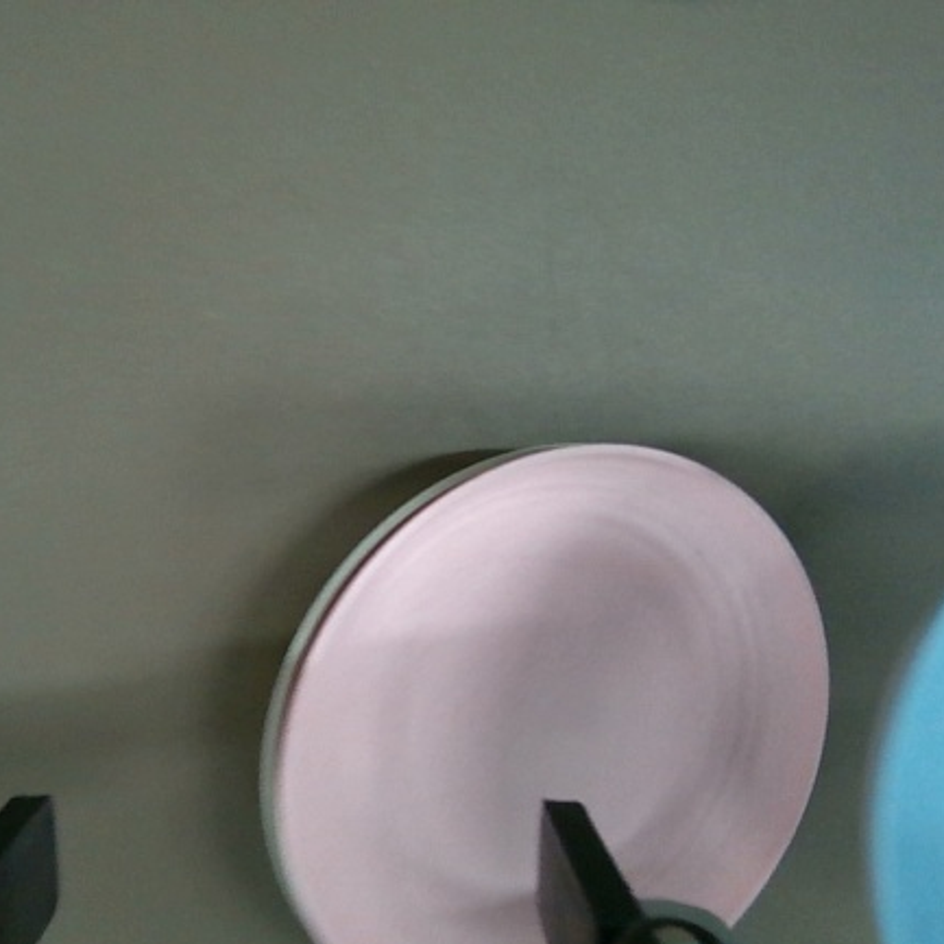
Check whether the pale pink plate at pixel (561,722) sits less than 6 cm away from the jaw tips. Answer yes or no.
no

